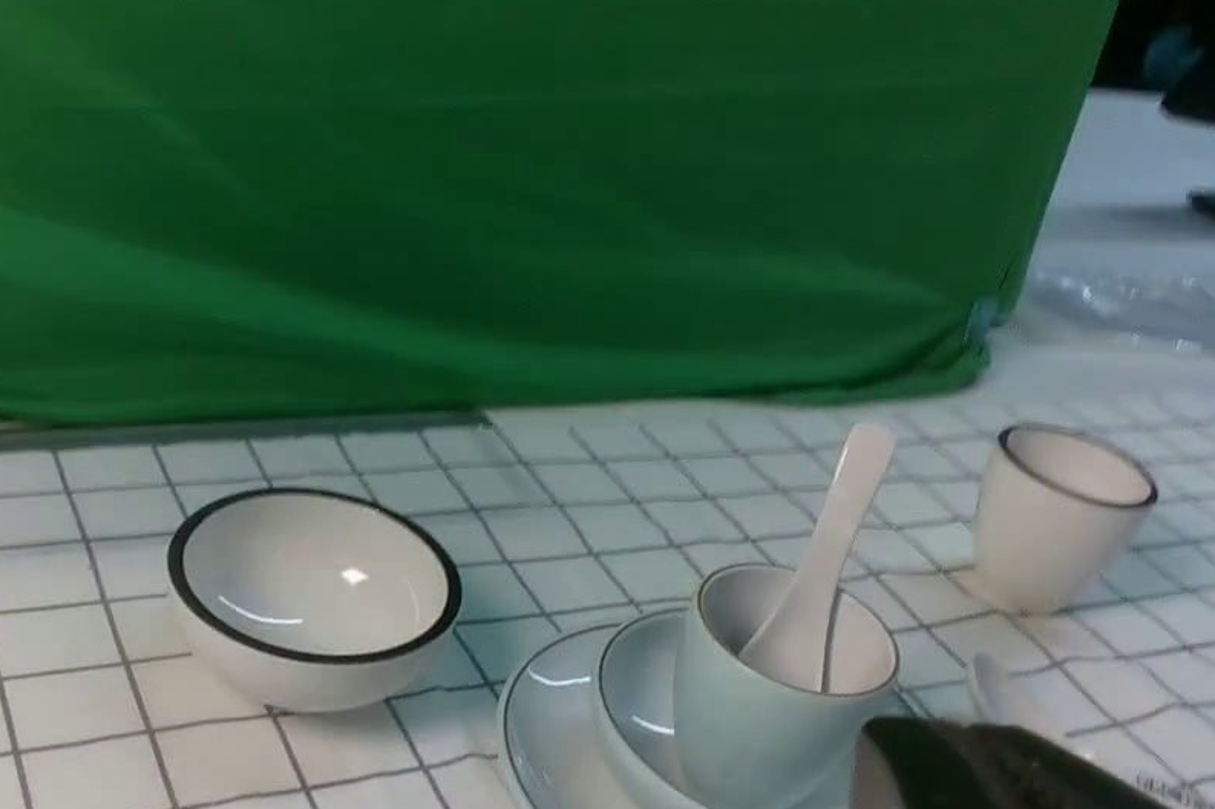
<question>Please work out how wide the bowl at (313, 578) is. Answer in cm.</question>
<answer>10.7 centimetres</answer>
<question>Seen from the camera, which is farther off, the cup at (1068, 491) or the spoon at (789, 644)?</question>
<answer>The cup</answer>
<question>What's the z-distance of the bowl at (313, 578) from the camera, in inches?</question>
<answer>22.0 inches</answer>
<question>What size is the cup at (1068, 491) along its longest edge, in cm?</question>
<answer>9.6 centimetres</answer>
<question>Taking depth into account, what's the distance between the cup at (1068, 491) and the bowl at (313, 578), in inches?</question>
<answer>14.1 inches</answer>
